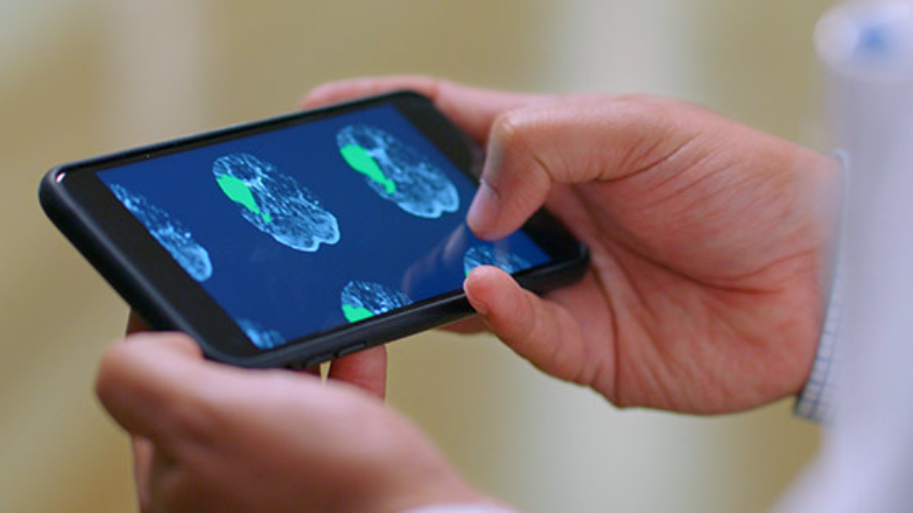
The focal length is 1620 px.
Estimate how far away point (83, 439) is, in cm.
60.9
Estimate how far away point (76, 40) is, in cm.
64.7
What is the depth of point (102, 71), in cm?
66.1
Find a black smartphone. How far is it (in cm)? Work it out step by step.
Pixel: (296, 229)
Edges: (60, 229), (588, 254)
Size in pixels = sqrt((588 - 60)^2 + (254 - 229)^2) = 529 px
Real size: about 14.3 cm
Depth = focal length * real size / size in pixels = 1620 * 14.3 / 529 = 43.8 cm
